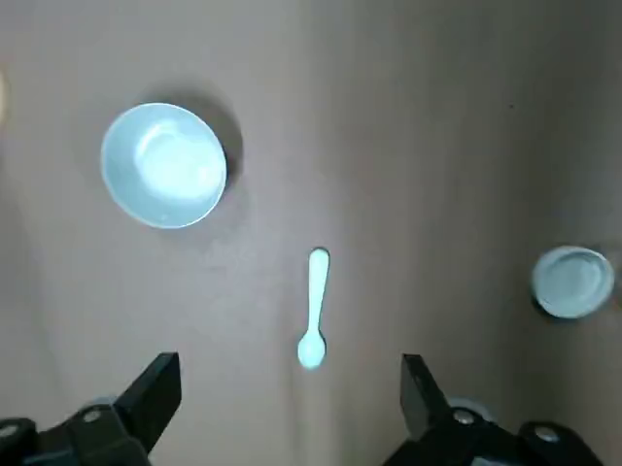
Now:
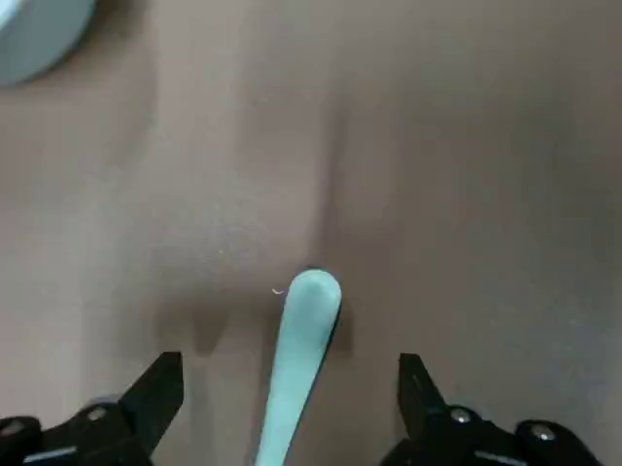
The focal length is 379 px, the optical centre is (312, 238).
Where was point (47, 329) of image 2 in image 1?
[226, 285]
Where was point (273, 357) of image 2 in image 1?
[308, 281]
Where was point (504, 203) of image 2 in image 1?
[382, 213]
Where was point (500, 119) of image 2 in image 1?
[374, 184]
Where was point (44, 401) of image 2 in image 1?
[230, 310]
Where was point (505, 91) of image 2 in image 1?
[375, 174]
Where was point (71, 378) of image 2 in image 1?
[238, 300]
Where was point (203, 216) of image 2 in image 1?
[275, 237]
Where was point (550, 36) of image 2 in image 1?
[387, 152]
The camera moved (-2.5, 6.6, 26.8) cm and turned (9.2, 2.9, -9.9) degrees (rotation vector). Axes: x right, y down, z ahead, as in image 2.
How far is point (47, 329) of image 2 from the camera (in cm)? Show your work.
Same point in image 1: (226, 285)
Lens distortion: small
Without the rotation = (226, 285) rotated by (-9.2, -2.9, 9.9) degrees = (190, 331)
Parallax in x = 190 − 47 = 143 px
Pixels from centre = 190 − 312 = -122 px
Depth = (focal length × move right − pixels from centre × move ahead) / parallax = (379 × (-2.5) − (-122) × 26.8) / 143 = (-947.5 − (-3269.6)) / 143 = 2322.1 / 143 = 16.2 cm
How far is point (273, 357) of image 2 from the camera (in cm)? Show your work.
Same point in image 1: (308, 281)
Lens distortion: small
Without the rotation = (308, 281) rotated by (-9.2, -2.9, 9.9) degrees = (275, 341)
Parallax in y = 341 − 357 = -16 px
Pixels from centre = 341 − 238 = 103 px
Depth = (focal length × move down − pixels from centre × move ahead) / parallax = (379 × 6.6 − 103 × 26.8) / (-16) = (2501.4 − 2760.4) / (-16) = -259 / (-16) = 16.2 cm
